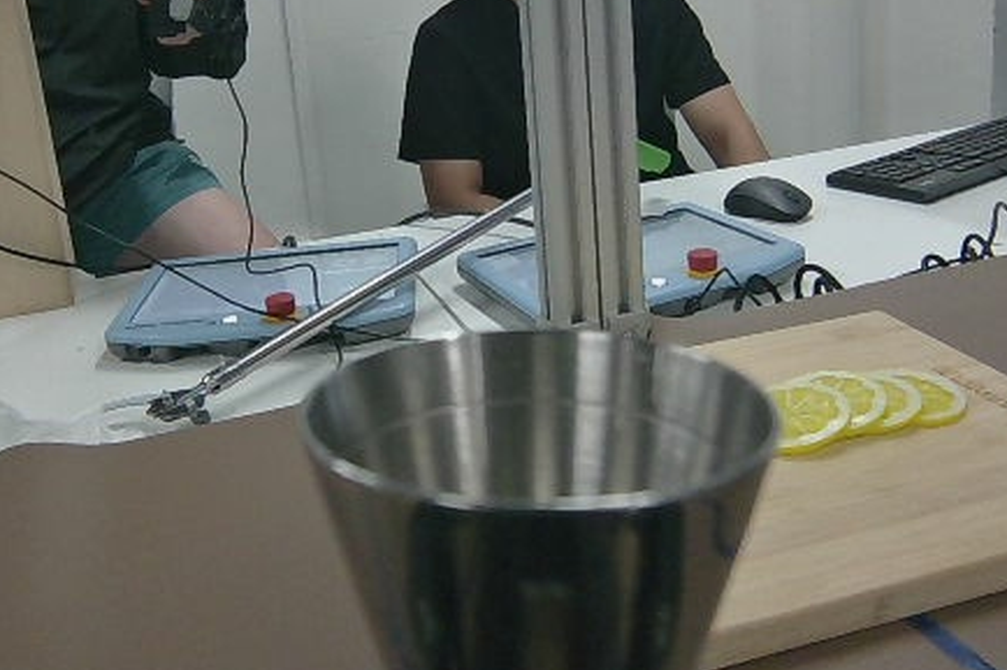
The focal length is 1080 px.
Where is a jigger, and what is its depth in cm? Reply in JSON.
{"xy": [564, 562], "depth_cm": 20.6}
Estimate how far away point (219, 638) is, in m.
0.449
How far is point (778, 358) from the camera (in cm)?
62.2
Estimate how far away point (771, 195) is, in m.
1.276
